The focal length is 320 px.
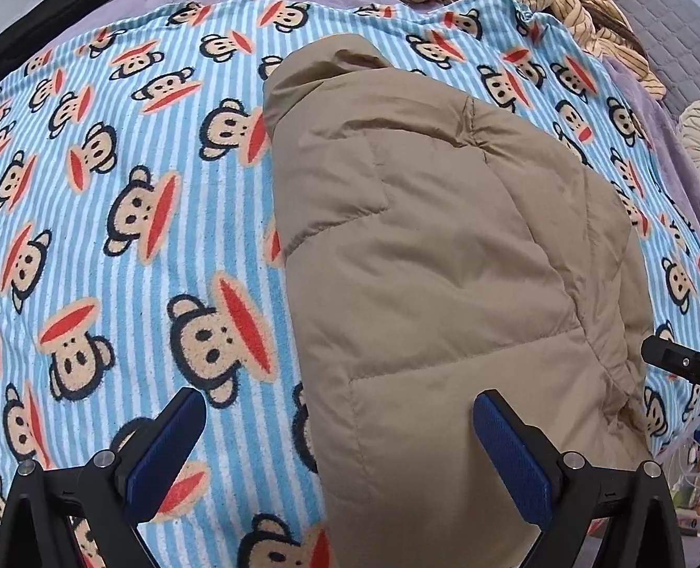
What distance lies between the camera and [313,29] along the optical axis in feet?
1.103

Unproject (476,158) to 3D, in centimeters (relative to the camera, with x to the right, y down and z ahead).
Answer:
(7.0, -7.0, 15.9)

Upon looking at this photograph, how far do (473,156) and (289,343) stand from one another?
0.164m

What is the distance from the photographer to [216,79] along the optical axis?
27.4 centimetres

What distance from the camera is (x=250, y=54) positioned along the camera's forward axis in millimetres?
300

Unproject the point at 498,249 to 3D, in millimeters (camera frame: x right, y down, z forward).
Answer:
(70, -17, 139)

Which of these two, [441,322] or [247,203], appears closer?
[441,322]

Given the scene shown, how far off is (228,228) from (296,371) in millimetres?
117

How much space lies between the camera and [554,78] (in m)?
0.358

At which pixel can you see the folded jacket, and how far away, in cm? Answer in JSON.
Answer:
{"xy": [439, 266], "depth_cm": 13.5}

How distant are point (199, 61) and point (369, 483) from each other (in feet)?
1.402

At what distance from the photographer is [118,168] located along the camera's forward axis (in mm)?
223

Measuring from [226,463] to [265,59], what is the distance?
0.404 metres

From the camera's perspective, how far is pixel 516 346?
12.8 cm

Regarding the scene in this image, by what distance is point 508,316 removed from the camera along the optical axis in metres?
0.132

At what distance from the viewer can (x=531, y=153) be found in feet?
0.536

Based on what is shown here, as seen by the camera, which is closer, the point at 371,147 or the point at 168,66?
the point at 371,147
